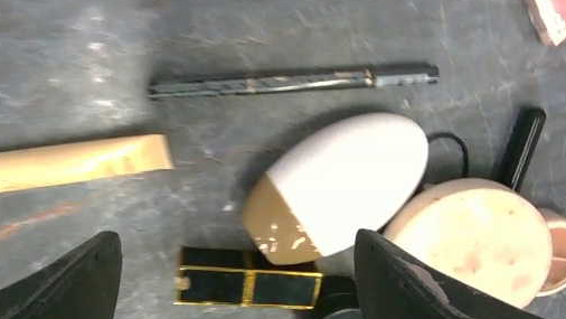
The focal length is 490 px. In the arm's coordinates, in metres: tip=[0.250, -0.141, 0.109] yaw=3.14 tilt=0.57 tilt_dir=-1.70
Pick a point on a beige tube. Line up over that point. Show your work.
Beige tube: pixel (77, 162)
Where the gripper would land: (220, 153)
Offset right in the picture ~ -0.068 m
Offset up in the picture ~ 0.003 m
Picture right, in the arm's axes = (cos(yaw), sin(yaw)) = (cos(3.14), sin(3.14)) = (-1.000, 0.002)
Picture up, in the arm's axes = (-sin(yaw), cos(yaw)) = (-0.002, -1.000)
Move = offset right * picture right + offset up * picture up = -0.068 * (-1.000, 0.002) + 0.003 * (-0.002, -1.000) = (0.068, -0.003) m
Target = tip + move = (0.250, -0.141) + (0.068, -0.003) = (0.318, -0.144) m
Distance to move = sqrt(0.068**2 + (-0.003)**2) = 0.068 m
Lined up before moving (within 0.02 m)? 0.068 >= 0.02, so no
